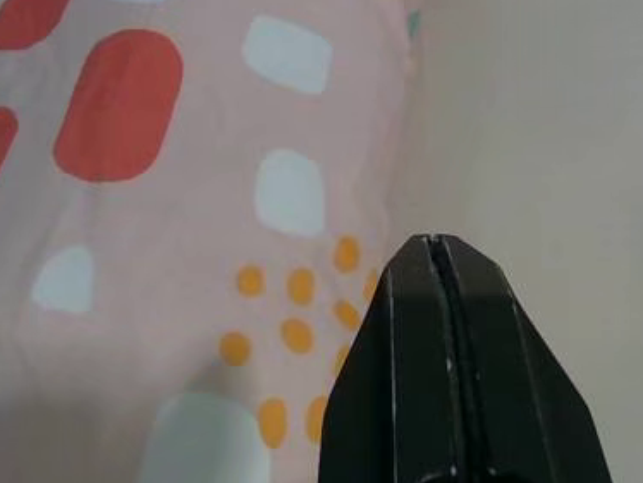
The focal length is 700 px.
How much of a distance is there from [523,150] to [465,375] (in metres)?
0.328

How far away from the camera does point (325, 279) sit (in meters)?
0.299

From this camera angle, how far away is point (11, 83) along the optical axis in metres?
0.315

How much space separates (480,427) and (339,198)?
244 millimetres

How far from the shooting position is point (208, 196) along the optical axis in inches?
11.48

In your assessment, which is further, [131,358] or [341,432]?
[131,358]

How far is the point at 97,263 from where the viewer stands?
0.905ft

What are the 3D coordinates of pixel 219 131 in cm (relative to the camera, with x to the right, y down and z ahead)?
(-4.3, -4.7, 30.2)

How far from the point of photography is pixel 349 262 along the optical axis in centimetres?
30.8

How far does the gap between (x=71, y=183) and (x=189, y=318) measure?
2.91 inches

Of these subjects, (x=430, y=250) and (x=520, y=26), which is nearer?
(x=430, y=250)

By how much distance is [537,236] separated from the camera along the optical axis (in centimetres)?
35.3

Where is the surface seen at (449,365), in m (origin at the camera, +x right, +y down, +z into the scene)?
(0.014, 0.013, 0.077)

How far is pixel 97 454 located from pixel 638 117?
330mm

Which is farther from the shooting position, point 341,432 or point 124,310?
point 124,310

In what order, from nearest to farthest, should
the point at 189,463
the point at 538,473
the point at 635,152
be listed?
the point at 538,473, the point at 189,463, the point at 635,152

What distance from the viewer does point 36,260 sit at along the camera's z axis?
277 millimetres

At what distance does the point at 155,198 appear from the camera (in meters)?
0.287

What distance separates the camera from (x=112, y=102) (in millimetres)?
303

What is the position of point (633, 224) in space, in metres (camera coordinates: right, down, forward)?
(0.165, -0.009, 0.355)

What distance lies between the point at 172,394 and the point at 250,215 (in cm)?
7.5

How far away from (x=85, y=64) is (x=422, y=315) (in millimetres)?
272

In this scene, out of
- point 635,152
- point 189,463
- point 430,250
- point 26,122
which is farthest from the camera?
point 635,152
